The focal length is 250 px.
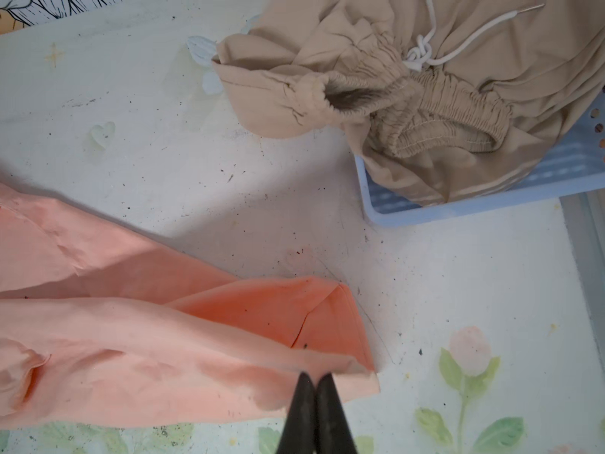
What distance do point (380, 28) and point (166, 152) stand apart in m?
0.267

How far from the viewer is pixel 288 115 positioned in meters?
0.185

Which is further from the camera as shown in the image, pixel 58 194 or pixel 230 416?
pixel 58 194

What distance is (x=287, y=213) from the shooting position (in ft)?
0.966

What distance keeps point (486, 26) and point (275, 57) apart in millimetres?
203

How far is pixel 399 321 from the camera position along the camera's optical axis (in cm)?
26.0

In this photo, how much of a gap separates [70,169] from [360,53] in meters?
0.375

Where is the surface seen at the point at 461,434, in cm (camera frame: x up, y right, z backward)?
(-19.5, 16.0, -23.7)

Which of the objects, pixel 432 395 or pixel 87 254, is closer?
pixel 432 395

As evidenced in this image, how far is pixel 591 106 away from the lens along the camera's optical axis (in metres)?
0.241

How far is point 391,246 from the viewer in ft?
0.893

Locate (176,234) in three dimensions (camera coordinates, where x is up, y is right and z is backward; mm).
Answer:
(-10, -149, -310)

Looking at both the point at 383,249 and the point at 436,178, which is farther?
the point at 383,249

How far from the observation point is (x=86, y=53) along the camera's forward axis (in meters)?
0.367

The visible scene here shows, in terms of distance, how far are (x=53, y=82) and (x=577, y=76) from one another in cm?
59.9

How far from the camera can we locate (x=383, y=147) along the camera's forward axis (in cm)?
24.3

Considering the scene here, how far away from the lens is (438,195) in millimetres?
237
